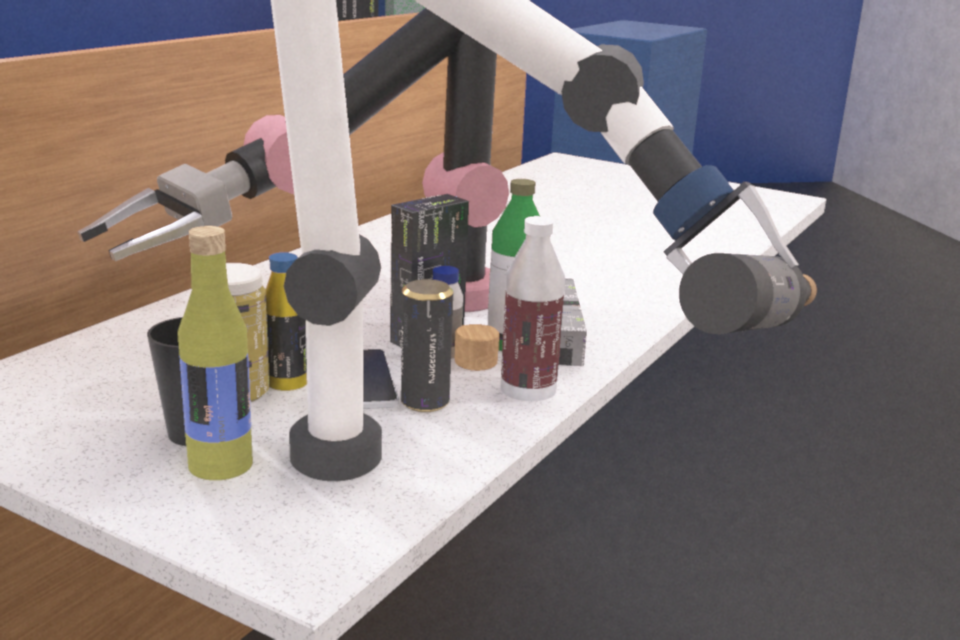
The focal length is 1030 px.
<question>From the cylinder located at (476,347), how far is the bottle located at (533,316)? [meters]</question>
<answer>0.12 m.</answer>
<question>Please report the distance between the lens and the point at (835,503). [meters]</question>
<answer>2.35 m.</answer>
<question>Please compute the straight-line distance between the point at (613,452) and the point at (835,503). [meters]</question>
<answer>0.52 m.</answer>
<question>Does the camera see the cylinder located at (476,347) from a shorter distance than the point at (743,265)?</question>
<answer>No.</answer>
